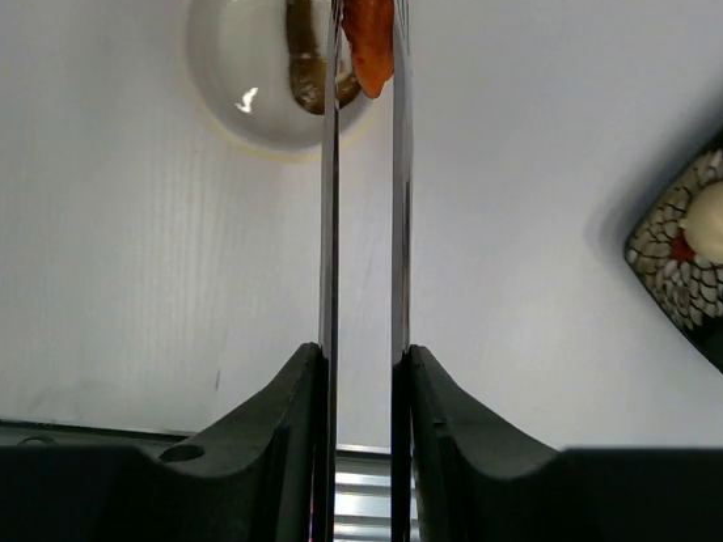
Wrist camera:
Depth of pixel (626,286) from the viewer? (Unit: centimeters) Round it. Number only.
39
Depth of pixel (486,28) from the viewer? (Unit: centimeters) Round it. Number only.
34
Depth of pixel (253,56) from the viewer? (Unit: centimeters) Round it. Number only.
32
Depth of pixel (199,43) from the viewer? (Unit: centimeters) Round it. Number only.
32
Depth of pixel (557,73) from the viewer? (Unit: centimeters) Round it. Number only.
35
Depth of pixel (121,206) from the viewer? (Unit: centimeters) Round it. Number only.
33
